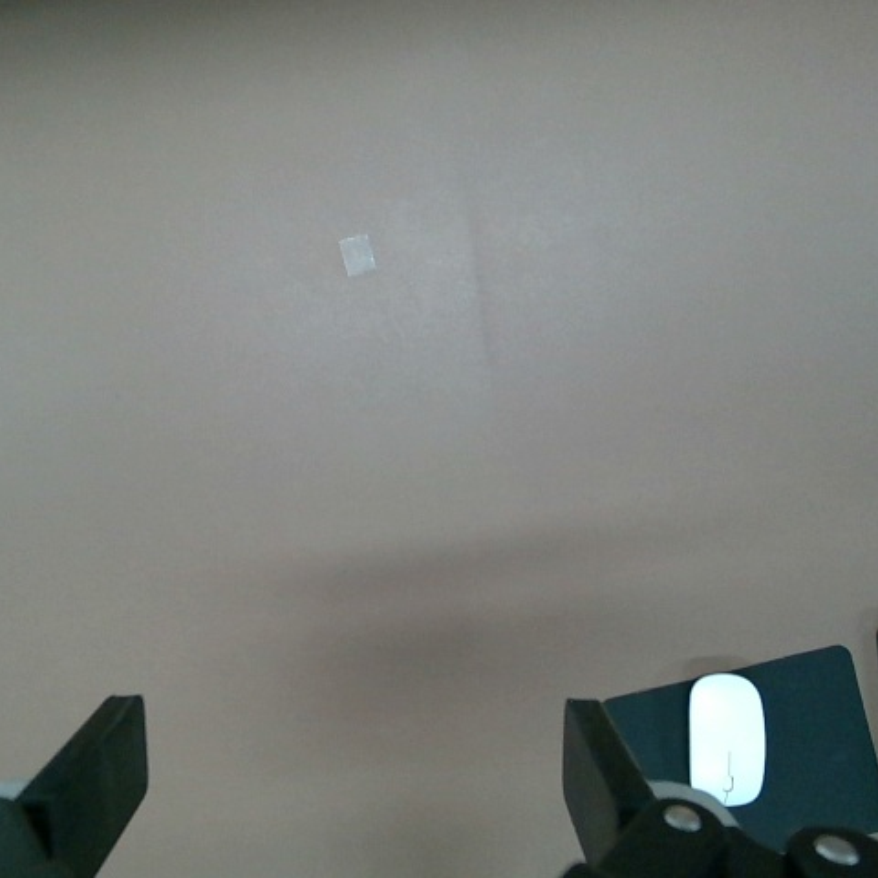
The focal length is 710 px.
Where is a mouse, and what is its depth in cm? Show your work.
Position in the image: (727, 712)
Endpoints: (690, 739), (765, 739)
Size in the image = 765 - 690 = 75 px
Actual size: about 5.7 cm
Depth = focal length * actual size / size in the image = 710 * 5.7 / 75 = 54.0 cm
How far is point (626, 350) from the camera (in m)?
0.560
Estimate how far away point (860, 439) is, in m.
0.550
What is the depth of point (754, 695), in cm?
56.0
